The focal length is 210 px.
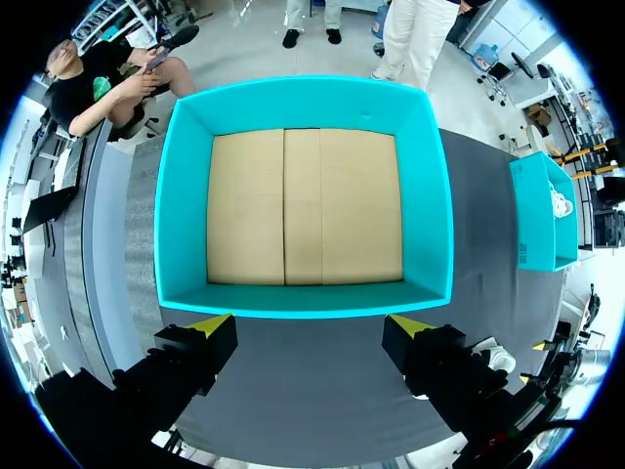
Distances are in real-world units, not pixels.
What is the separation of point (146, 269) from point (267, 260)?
0.959 feet

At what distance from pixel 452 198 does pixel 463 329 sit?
11.82 inches

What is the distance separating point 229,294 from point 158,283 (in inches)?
4.13

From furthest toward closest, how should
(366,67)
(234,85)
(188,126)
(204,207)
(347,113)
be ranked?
(366,67)
(204,207)
(347,113)
(188,126)
(234,85)

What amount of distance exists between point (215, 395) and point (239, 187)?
47.3 cm

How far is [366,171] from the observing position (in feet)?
1.134

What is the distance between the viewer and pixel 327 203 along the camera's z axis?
1.132 ft

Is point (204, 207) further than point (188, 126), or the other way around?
point (204, 207)

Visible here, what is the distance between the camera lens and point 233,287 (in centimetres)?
31.7

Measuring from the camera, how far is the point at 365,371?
34.8cm

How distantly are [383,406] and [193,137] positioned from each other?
67.8 centimetres

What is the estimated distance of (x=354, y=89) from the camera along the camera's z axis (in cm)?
22.7

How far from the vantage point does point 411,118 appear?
0.866ft

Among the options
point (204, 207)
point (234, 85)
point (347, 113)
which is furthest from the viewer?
point (204, 207)

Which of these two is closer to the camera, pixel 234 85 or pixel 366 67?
pixel 234 85

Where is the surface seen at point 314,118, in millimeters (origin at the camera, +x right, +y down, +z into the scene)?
(7, -208, 312)

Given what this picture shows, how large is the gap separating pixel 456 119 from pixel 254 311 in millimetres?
1751

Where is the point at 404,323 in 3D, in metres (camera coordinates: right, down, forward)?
(0.048, 0.043, 0.091)

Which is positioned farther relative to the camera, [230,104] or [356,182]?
[356,182]

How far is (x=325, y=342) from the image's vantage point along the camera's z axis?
1.143 feet

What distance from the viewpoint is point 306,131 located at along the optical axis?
1.130ft

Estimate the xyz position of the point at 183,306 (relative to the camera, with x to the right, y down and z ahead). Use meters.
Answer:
(-0.155, 0.081, 0.207)

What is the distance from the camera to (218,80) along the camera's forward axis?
960mm
